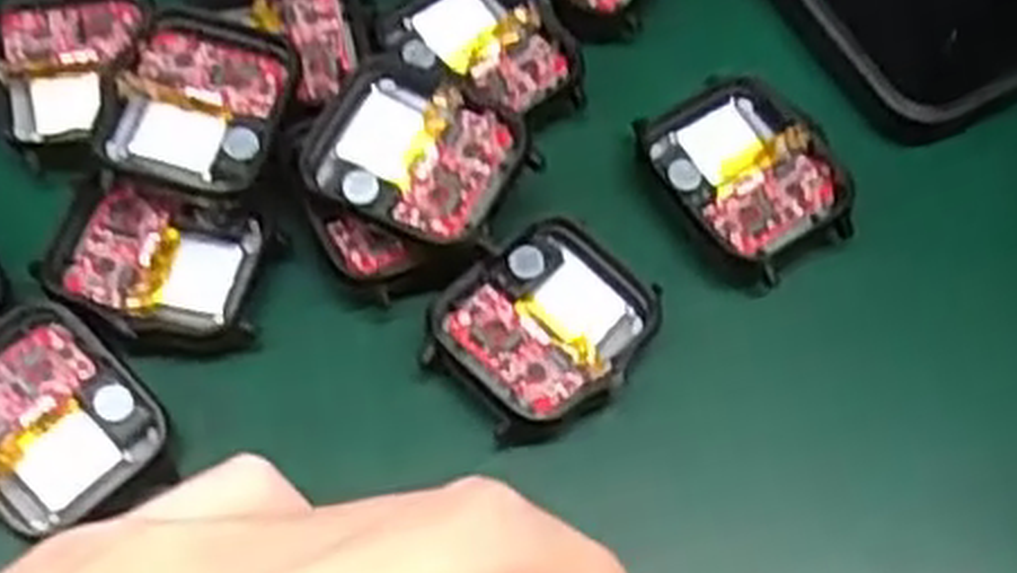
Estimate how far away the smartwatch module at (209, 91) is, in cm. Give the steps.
Edges: (104, 74), (280, 127)
Physical size ≈ 4.0 cm
Apparent size = sqrt((280 - 104)^2 + (127 - 74)^2) = 184 px
Focal length ≈ 1260 px
Depth = focal length * physical size / apparent size = 1260 * 4.0 / 184 = 27.4 cm
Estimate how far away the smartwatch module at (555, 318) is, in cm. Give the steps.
Edges: (656, 285), (501, 443)
Physical size ≈ 4.7 cm
Apparent size = sqrt((656 - 501)^2 + (443 - 285)^2) = 221 px
Depth = focal length * physical size / apparent size = 1260 * 4.7 / 221 = 26.8 cm
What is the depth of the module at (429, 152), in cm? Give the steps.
Edges: (326, 106), (498, 207)
Physical size ≈ 4.3 cm
Apparent size = sqrt((498 - 326)^2 + (207 - 106)^2) = 199 px
Depth = focal length * physical size / apparent size = 1260 * 4.3 / 199 = 27.2 cm
